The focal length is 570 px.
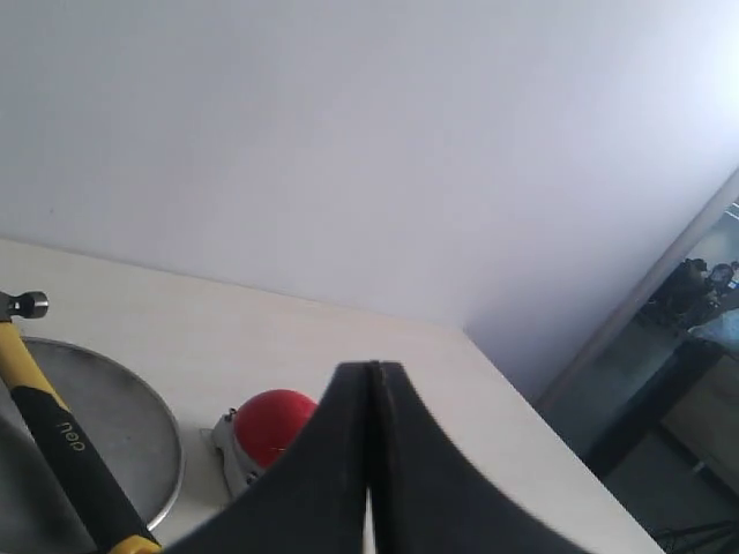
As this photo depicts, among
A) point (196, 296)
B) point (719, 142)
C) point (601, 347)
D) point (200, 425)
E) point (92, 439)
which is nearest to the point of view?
point (92, 439)

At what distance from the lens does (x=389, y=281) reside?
0.940 meters

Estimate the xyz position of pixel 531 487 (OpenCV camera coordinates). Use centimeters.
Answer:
(22.3, 32.1, 78.0)

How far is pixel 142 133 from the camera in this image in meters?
0.587

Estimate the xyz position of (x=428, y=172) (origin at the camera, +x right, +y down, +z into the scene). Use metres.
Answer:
(0.090, -0.115, 0.829)

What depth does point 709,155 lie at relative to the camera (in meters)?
1.213

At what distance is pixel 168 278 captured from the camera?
27.49 inches

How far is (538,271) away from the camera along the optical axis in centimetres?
116.1

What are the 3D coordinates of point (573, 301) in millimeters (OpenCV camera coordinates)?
(477, 116, 1323)

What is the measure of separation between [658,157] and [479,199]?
44.0 cm

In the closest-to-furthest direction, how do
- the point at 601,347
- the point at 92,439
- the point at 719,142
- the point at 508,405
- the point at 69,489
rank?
the point at 69,489 < the point at 92,439 < the point at 508,405 < the point at 719,142 < the point at 601,347

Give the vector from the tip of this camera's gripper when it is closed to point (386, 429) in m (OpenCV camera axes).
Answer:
(0.001, -0.004, -0.031)

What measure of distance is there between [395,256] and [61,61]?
1.772 feet

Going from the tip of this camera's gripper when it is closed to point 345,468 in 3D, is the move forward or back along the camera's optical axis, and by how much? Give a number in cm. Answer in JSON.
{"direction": "back", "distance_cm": 4.3}

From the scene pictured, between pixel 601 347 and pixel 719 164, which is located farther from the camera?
pixel 601 347

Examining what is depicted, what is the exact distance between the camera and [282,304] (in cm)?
81.0

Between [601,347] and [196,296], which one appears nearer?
[196,296]

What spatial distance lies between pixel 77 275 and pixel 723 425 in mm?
3784

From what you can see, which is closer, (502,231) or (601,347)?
(502,231)

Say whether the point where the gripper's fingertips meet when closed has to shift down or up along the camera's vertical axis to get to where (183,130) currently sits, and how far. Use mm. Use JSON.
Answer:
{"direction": "up", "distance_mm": 160}

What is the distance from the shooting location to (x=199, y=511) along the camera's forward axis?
445 millimetres

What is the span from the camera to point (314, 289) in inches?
33.92

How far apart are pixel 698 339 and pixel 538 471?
1.522 meters

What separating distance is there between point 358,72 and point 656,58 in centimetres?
55.6

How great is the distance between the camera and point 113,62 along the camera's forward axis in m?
0.533

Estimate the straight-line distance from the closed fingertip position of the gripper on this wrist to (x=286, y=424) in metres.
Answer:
0.390
